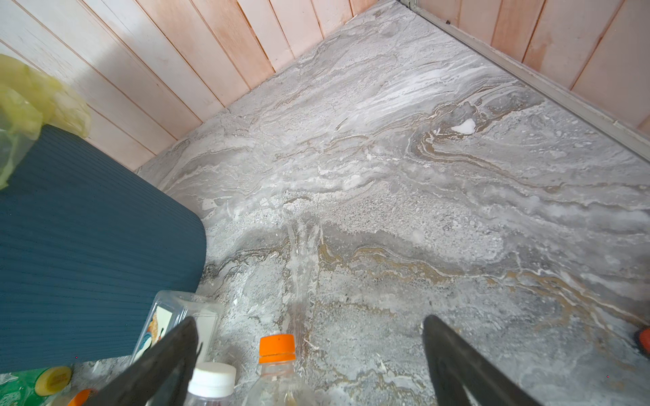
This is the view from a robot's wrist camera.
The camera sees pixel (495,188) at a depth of 20.5 centimeters.
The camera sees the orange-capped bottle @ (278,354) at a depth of 18.7 centimeters.
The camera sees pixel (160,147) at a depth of 54.7 centimeters.
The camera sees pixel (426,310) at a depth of 18.8 centimeters.
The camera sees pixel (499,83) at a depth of 24.8 centimeters.
